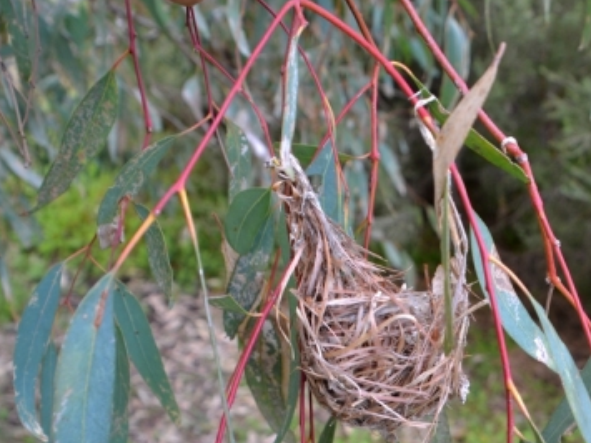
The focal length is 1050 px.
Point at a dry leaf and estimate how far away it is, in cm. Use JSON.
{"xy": [460, 127], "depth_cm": 37.6}
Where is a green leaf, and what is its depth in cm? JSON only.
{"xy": [84, 438], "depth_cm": 43.3}
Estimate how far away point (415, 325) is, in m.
0.54
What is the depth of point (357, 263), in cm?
54.5
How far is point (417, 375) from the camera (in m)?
0.55
